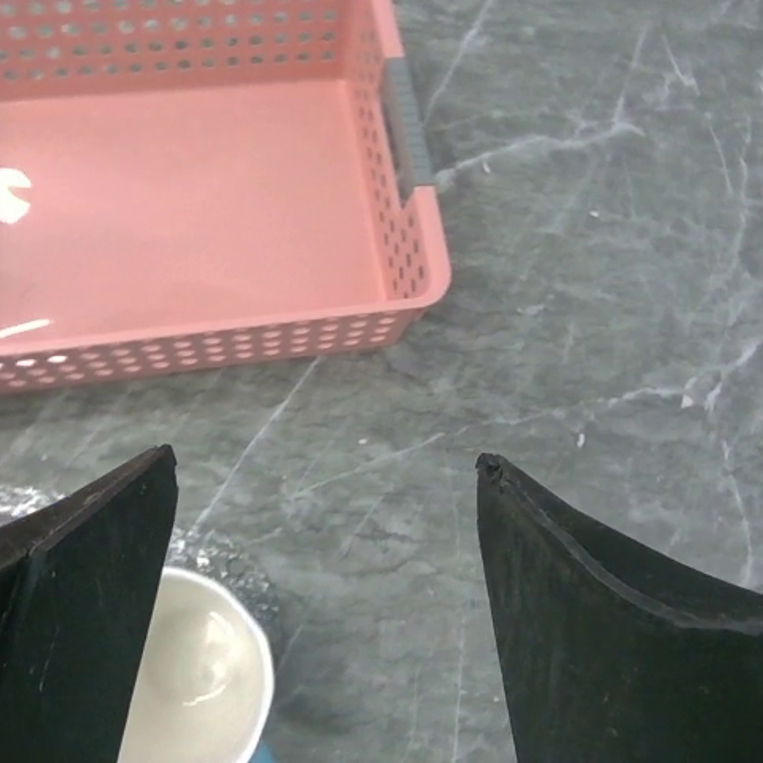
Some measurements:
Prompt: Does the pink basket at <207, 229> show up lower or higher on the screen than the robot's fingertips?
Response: higher

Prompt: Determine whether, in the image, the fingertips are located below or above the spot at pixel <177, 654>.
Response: above

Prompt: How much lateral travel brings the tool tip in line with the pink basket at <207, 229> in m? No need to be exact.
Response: left 0.08

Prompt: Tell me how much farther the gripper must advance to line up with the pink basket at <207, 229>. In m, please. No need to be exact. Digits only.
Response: 0.26

